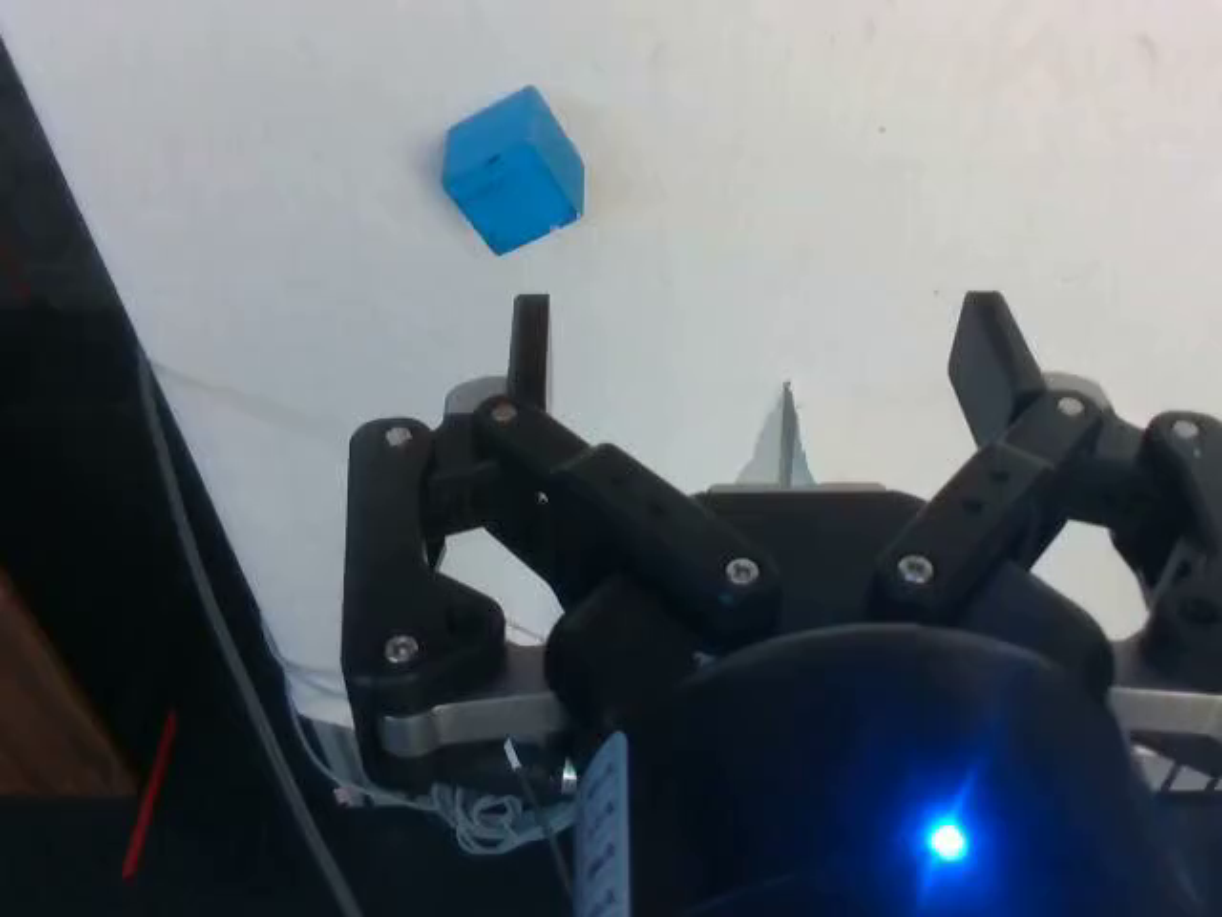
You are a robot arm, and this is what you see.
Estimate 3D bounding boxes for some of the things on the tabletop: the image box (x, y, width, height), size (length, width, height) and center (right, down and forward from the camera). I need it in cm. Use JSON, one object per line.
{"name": "blue cube", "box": [441, 86, 143, 170], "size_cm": [5.2, 5.1, 5.2], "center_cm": [-4.5, -14.3, 56.4]}

